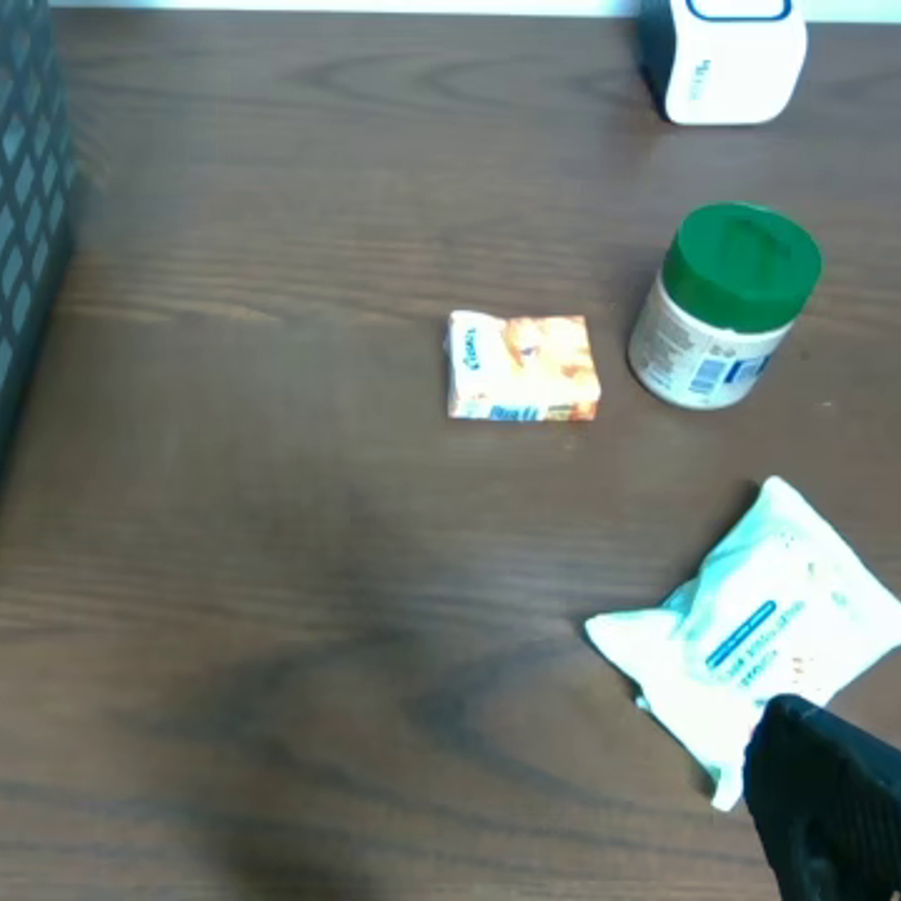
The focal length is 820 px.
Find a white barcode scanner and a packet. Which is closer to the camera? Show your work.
White barcode scanner: at (719, 46), depth ≈ 51.7 cm
Packet: at (782, 621), depth ≈ 32.8 cm
Comparison: 32.8 < 51.7
Answer: packet
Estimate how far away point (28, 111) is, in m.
0.37
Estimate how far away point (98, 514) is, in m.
0.38
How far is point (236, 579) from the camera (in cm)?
36.2
